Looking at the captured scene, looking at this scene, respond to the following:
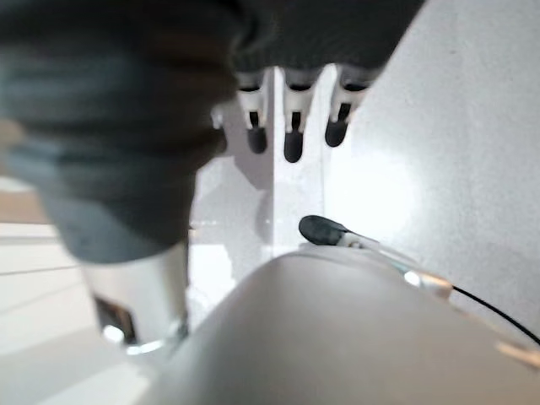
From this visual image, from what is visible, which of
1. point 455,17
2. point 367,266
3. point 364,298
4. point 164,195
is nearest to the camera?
point 164,195

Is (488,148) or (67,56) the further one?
(488,148)

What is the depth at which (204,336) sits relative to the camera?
12.0 centimetres

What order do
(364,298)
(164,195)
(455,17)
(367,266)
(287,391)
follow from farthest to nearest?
(455,17)
(367,266)
(364,298)
(287,391)
(164,195)

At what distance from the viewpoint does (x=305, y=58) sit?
0.078 meters

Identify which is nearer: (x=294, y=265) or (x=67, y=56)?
(x=67, y=56)

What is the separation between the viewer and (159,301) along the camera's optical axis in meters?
0.100

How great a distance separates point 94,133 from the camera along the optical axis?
0.172 feet

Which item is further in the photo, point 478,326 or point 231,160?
point 231,160

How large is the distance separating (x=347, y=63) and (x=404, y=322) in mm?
110

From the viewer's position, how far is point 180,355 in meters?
0.114

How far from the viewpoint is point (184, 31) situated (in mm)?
50

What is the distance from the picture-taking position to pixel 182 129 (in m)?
0.061

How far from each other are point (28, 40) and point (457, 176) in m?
0.689

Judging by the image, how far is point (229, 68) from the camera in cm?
6.3

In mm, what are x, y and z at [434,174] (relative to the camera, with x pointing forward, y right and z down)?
(567, 376, -87)

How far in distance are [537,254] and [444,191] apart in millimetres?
211

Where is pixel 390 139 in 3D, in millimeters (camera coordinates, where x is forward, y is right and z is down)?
(579, 288, -164)

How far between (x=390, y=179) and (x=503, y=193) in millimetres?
214

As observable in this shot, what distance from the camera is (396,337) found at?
111mm

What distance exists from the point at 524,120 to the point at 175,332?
0.745m

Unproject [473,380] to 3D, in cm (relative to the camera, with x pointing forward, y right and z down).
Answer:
(9.5, 7.8, 5.9)

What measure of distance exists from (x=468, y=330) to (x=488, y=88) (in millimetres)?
640
